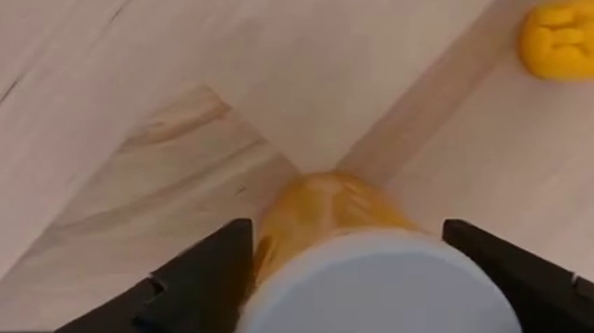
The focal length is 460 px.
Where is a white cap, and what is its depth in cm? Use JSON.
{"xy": [380, 326], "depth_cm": 6.6}
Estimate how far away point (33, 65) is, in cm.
11.7
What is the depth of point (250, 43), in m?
0.12
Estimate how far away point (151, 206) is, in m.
0.13
